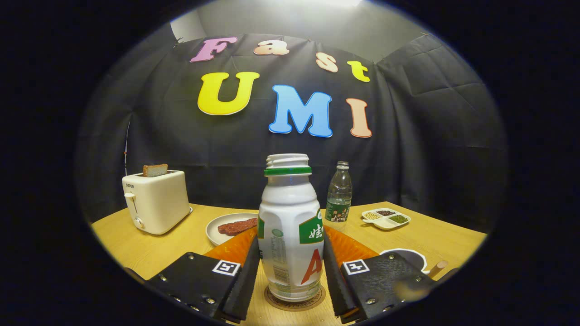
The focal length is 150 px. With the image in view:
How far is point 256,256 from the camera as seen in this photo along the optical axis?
9.5 cm

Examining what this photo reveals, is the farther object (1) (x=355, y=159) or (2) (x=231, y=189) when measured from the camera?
(1) (x=355, y=159)

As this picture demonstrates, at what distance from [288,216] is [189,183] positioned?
69.8 cm

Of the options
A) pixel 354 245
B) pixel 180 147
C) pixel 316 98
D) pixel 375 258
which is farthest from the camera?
pixel 316 98

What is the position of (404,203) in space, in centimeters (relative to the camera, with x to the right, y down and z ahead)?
(73.4, 26.3, 76.9)

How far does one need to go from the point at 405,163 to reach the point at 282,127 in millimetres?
817

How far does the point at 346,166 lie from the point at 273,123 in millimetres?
483

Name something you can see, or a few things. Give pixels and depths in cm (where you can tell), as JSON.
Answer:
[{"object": "white-rimmed cup", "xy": [407, 256]}, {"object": "white juice bottle", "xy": [290, 226], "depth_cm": 9.4}, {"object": "wooden stick", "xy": [437, 268]}, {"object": "wooden table", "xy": [136, 249]}, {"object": "reddish slab", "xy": [233, 226], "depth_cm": 28.8}, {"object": "round brown coaster", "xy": [294, 304]}]

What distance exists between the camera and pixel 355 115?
0.802 metres

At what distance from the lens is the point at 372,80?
0.834 m

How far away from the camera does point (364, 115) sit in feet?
2.693

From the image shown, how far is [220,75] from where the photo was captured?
22.55 inches

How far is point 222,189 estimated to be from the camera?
0.633 meters

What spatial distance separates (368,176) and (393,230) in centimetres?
56.9

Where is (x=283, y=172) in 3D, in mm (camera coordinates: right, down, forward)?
(-7, 3, 100)

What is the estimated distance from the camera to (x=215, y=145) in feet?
1.999

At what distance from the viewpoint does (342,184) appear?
318mm

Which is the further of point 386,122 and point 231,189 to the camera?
point 386,122
